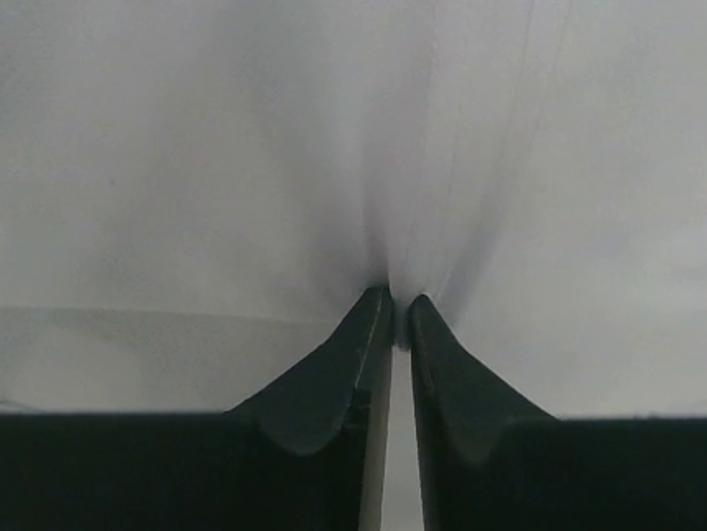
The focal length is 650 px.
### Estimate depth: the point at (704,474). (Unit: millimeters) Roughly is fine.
Roughly 31 millimetres.

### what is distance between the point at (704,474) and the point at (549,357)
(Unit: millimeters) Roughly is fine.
About 150 millimetres apart.

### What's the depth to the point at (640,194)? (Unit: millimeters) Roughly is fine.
That's 151 millimetres.

